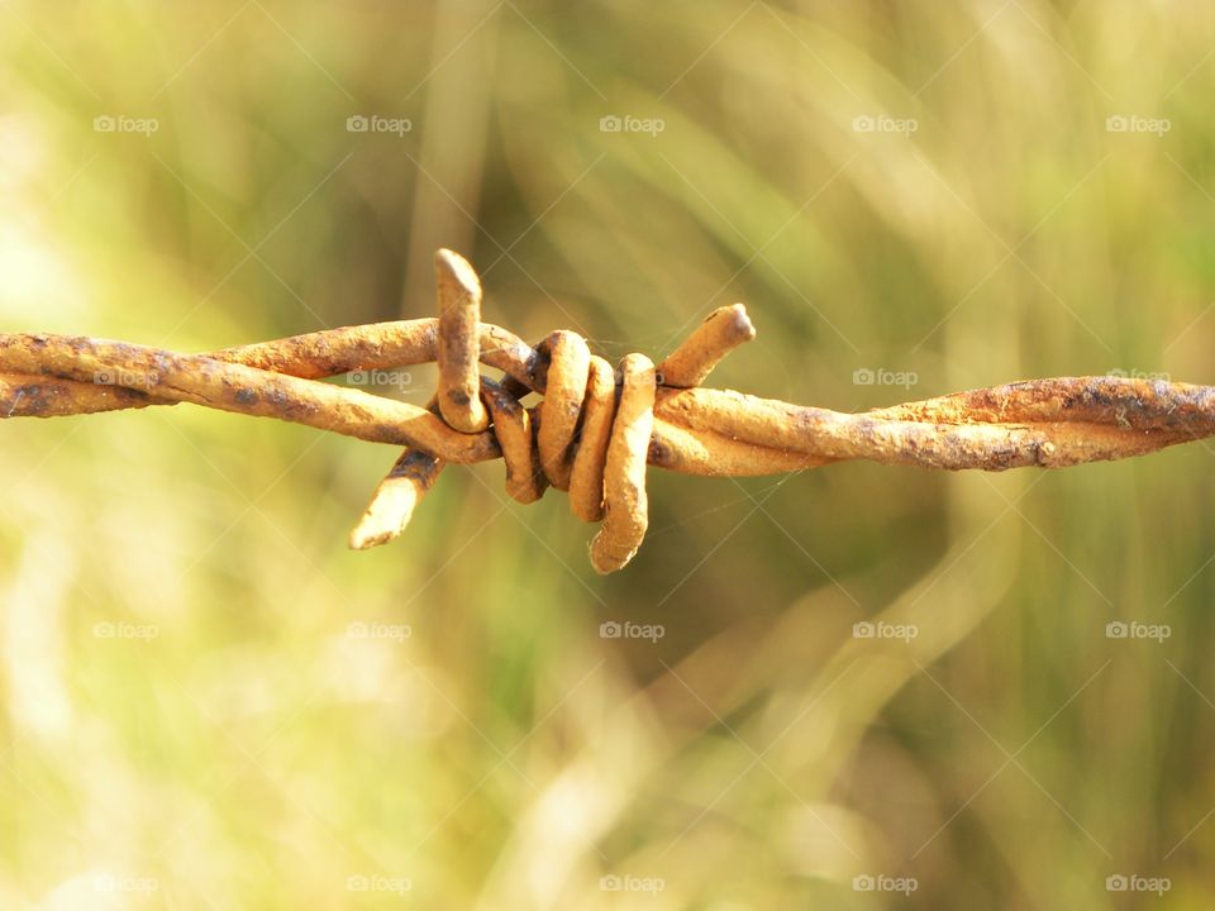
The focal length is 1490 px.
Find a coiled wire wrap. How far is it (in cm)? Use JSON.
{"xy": [552, 429], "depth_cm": 8.9}
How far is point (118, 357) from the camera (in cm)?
9.1
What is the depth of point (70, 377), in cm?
9.2
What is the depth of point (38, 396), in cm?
9.2
